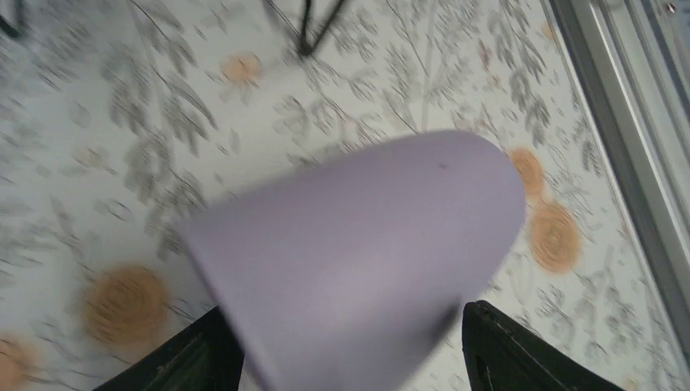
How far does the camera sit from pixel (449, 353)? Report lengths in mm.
166 millimetres

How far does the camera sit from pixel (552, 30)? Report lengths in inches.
9.1 inches

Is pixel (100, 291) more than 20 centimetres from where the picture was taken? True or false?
false

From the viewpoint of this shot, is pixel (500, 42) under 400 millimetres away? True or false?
true

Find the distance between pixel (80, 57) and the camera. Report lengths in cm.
13.6 centimetres

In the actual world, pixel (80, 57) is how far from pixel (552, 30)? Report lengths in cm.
26.4 centimetres

